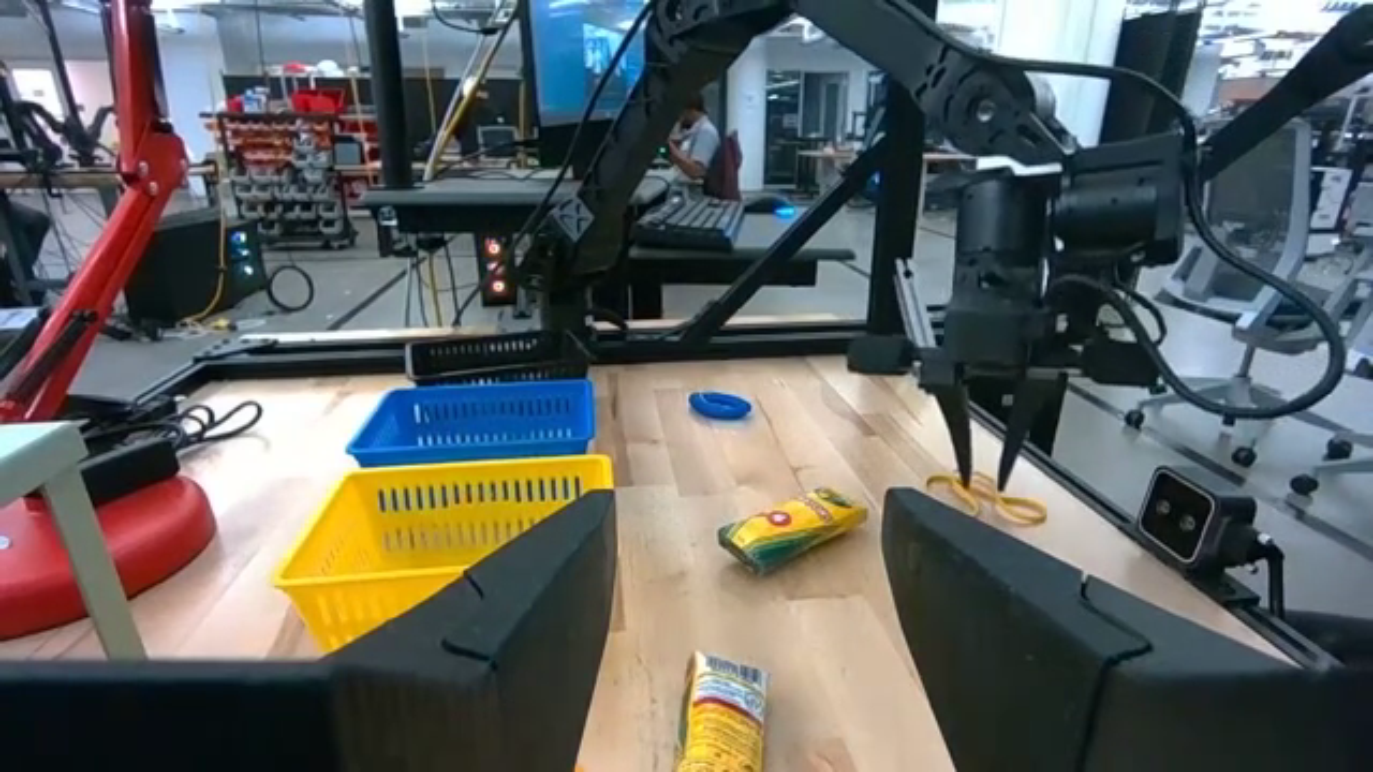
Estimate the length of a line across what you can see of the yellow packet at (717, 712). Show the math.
True size ≈ 3.2 cm
Opposite edges: (684, 711), (763, 715)
Apparent size = √((763 - 684)² + (715 - 711)²) = 79 px
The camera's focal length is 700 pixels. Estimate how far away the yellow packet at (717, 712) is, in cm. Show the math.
Depth = focal length · true size / apparent size = 700 · 3.2 / 79 = 28.4 cm
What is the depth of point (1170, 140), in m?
0.392
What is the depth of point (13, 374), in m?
0.396
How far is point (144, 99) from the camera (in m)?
0.464
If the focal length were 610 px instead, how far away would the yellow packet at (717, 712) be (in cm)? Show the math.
Depth = focal length · true size / apparent size = 610 · 3.2 / 79 = 24.7 cm
